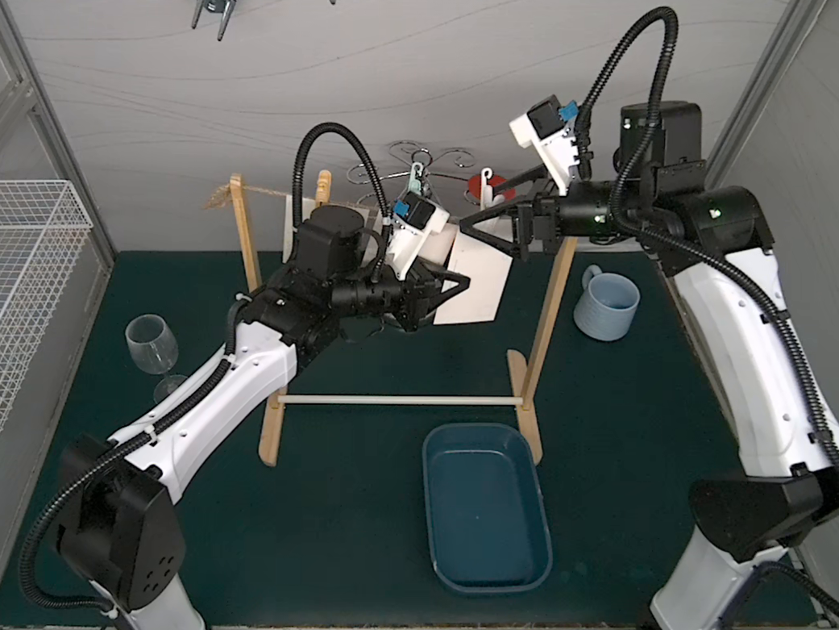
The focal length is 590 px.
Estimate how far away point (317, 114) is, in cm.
99.8
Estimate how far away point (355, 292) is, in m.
0.651
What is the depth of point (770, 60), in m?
0.936
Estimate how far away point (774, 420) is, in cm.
45.8
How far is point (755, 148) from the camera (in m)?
1.022
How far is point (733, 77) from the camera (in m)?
0.981
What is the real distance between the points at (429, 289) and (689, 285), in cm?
25.2
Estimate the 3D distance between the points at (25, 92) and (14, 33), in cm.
8.7
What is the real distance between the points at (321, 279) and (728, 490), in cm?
41.0
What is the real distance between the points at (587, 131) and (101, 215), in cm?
95.0
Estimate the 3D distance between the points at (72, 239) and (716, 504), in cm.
78.8
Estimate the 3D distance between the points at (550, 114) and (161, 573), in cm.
53.6
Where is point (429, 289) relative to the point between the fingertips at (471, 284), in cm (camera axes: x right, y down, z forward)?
-5.9, 1.0, -7.8
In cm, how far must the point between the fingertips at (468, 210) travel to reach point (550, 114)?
14.0
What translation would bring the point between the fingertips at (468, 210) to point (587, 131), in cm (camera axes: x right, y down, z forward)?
10.2, -6.3, -9.0
